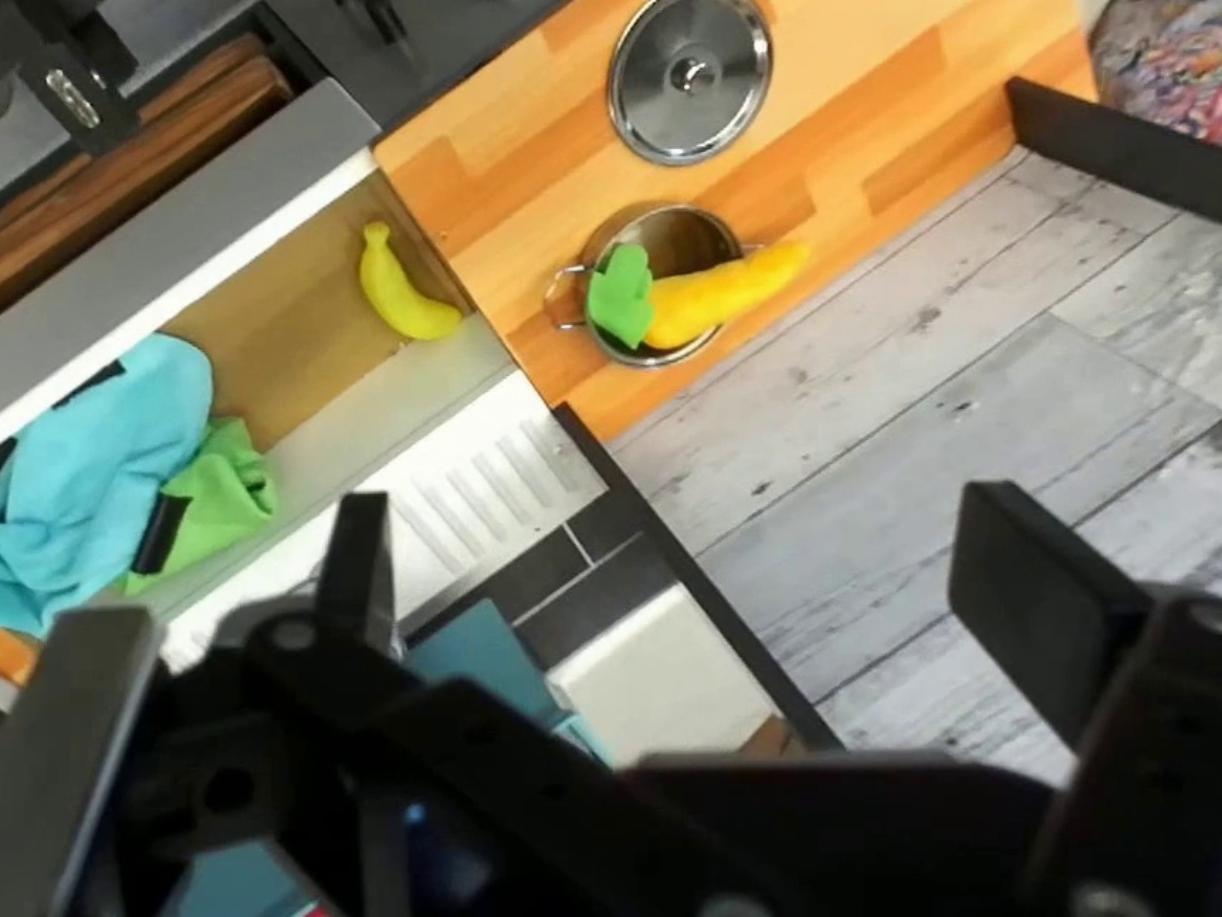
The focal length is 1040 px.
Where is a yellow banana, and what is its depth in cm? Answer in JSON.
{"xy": [406, 287], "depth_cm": 67.9}
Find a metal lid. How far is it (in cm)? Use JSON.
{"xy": [689, 71], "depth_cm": 57.3}
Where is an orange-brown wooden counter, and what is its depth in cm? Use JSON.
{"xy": [870, 26], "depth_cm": 59.9}
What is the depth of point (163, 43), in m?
0.988
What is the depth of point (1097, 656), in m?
0.126
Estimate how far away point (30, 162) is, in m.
1.021
